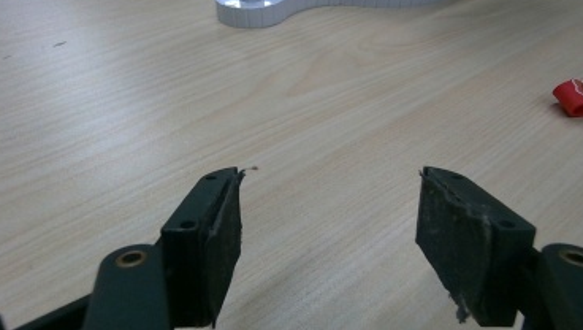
The distance from the camera to pixel <476, 54> comes out to 0.235 meters.
The distance from the camera to pixel <317, 105> comes out to 0.197 meters.
The distance from the camera to pixel <46, 240> comes out to 0.138 meters.
The distance from the camera to pixel <43, 200> comes out to 0.152 meters.
The distance from the camera to pixel <110, 127> comes out to 0.186 meters.
The distance from the camera to pixel <317, 189> comes out to 0.154 meters.
